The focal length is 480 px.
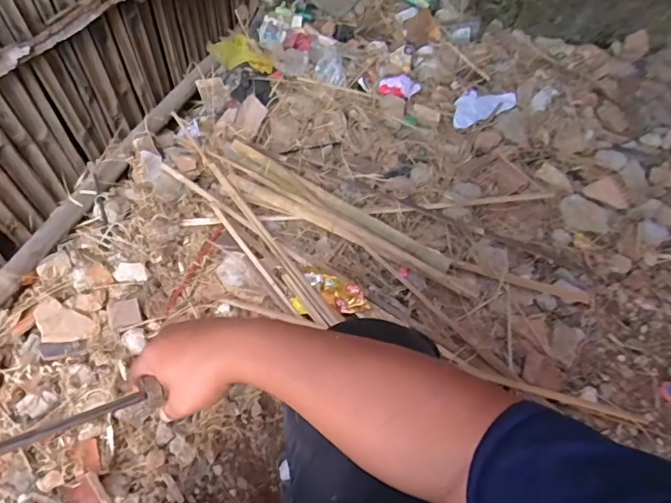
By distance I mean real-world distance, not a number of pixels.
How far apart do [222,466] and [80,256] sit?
47.2cm

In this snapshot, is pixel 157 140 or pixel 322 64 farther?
pixel 322 64

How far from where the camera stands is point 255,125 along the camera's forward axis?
3.790 ft

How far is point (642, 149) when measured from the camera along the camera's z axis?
4.000 ft

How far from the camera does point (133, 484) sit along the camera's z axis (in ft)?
2.414

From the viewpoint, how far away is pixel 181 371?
0.413 metres

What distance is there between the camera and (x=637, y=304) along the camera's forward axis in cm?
98.0

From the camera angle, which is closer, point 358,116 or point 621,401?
point 621,401

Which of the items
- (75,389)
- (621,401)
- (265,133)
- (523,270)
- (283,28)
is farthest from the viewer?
(283,28)

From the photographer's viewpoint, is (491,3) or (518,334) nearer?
(518,334)

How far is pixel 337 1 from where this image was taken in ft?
4.741

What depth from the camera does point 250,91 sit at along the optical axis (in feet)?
4.089

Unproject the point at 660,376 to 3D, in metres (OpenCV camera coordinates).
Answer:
(0.591, 0.228, 0.924)

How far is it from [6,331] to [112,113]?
0.500 metres

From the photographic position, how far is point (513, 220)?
1.065 metres

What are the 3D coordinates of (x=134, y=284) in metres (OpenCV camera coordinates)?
(-0.383, 0.063, 0.886)

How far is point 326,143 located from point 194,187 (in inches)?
13.04

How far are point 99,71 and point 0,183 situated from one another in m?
0.308

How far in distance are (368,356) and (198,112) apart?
1.010 metres

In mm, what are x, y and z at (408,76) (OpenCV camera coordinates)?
(190, -464, 1288)

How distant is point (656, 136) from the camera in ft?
4.016

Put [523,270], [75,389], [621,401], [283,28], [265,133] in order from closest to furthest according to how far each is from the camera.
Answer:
[75,389] → [621,401] → [523,270] → [265,133] → [283,28]

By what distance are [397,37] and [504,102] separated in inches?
15.42
